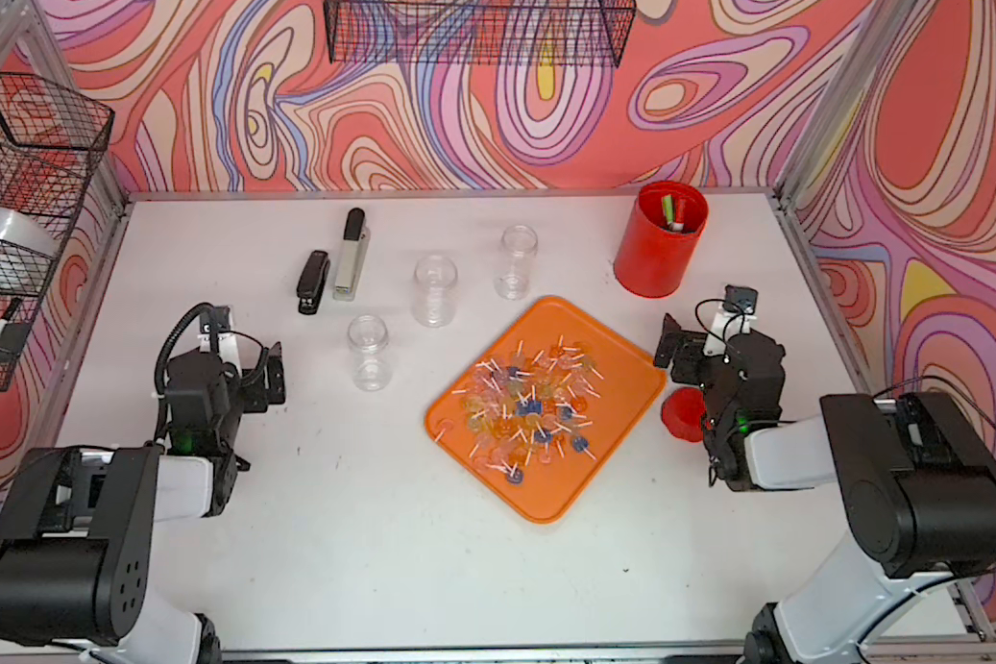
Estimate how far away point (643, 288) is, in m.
1.084
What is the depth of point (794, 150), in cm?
121.4
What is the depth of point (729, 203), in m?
1.236
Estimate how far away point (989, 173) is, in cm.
82.7
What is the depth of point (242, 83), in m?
1.100
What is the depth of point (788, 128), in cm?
117.7
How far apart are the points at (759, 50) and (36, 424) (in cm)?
119.8
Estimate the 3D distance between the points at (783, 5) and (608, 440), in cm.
66.8
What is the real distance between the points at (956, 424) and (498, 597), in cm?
51.1
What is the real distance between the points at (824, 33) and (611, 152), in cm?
35.2
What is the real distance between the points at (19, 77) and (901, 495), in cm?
95.3
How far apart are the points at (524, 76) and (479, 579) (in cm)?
72.6
